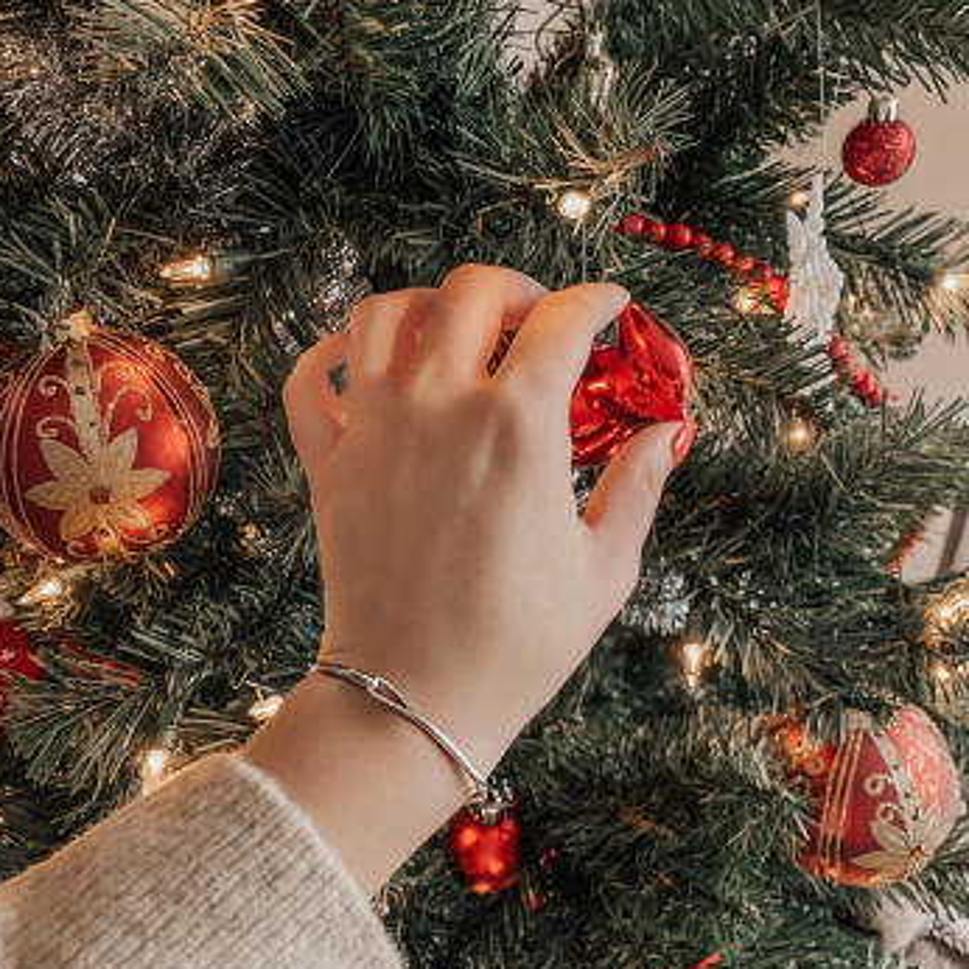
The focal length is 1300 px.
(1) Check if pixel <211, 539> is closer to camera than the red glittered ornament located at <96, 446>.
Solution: nope
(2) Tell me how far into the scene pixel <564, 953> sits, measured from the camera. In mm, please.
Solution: about 537 millimetres
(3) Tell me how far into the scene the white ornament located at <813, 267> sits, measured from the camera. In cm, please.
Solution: about 50.6 centimetres
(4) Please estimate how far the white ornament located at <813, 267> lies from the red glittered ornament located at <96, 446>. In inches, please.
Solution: about 11.1 inches
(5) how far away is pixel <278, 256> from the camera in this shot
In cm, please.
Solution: about 48.8 centimetres
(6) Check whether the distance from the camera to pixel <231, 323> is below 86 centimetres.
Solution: yep
